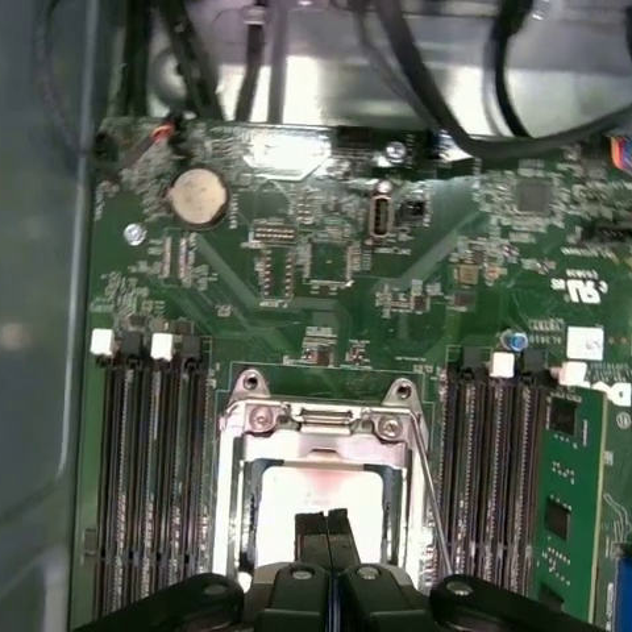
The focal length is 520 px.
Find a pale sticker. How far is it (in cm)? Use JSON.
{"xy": [583, 341], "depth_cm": 19.1}
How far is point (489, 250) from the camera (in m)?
0.19
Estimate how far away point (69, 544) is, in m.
0.19
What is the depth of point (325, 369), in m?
0.19
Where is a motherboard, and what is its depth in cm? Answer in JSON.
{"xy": [317, 296], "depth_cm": 19.3}
